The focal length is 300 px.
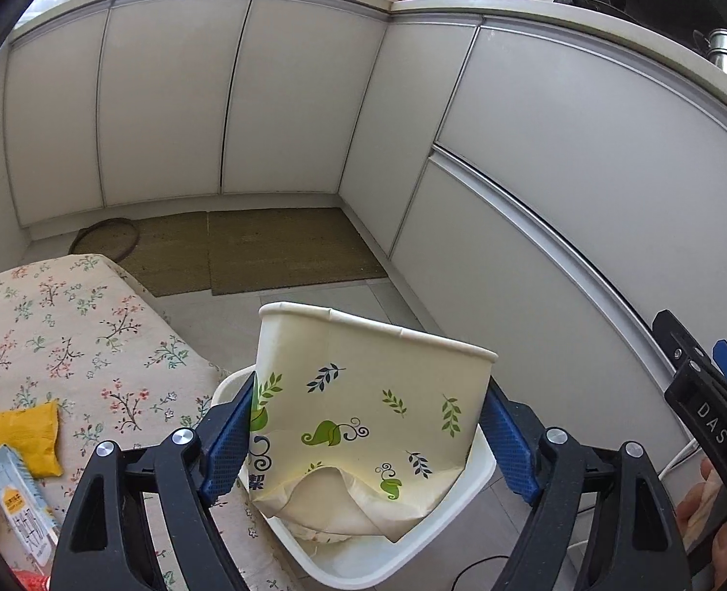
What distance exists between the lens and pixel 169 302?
60.9 cm

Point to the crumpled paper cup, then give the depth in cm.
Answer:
[372, 418], 8.9 cm

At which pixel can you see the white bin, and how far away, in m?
[470,487], 0.237 m

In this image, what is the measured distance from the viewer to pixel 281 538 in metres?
0.16

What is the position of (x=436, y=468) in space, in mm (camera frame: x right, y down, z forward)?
(25, 59, 89)

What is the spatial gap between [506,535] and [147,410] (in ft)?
2.05

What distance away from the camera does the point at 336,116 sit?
0.81 metres

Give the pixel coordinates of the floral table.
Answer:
(79, 331)

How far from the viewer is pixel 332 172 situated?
3.146 ft

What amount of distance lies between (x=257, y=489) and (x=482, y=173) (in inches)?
21.82

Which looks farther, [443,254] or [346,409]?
[443,254]

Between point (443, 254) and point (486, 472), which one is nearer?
point (486, 472)

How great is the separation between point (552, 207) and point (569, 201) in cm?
3.2

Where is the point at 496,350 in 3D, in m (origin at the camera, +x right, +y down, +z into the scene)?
(0.241, 0.099, 0.504)

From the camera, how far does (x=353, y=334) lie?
0.298 feet

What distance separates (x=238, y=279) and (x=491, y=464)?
0.68 metres

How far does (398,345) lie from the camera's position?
93 millimetres

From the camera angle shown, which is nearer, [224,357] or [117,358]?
[117,358]

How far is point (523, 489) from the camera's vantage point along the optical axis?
5.9 cm

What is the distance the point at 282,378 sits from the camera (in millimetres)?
85
